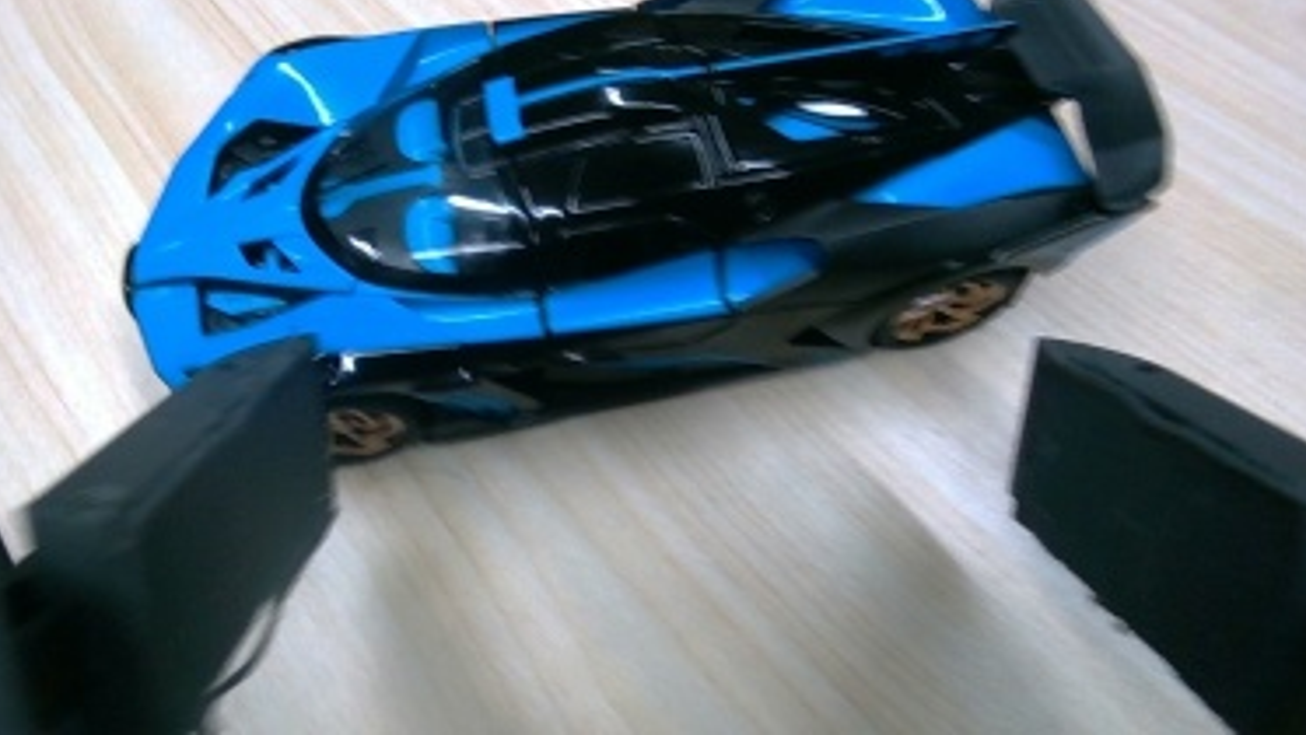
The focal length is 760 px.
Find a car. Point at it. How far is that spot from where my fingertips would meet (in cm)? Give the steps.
Where the fingertips would meet: pixel (661, 358), depth ≈ 11.2 cm
Car: pixel (593, 208), depth ≈ 8.8 cm
Ahead = object depth − fingertip depth = 8.8 − 11.2 = -2.4 cm
Right of the fingertips ≈ -1.0 cm
Down from the fingertips ≈ -1.9 cm
Total distance = √(ahead² + right² + down²) = √((-2.4)² + (-1.0)² + (-1.9)²) = 3.2 cm
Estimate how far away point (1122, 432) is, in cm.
7.1
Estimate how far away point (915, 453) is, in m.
0.115
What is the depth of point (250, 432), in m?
0.068
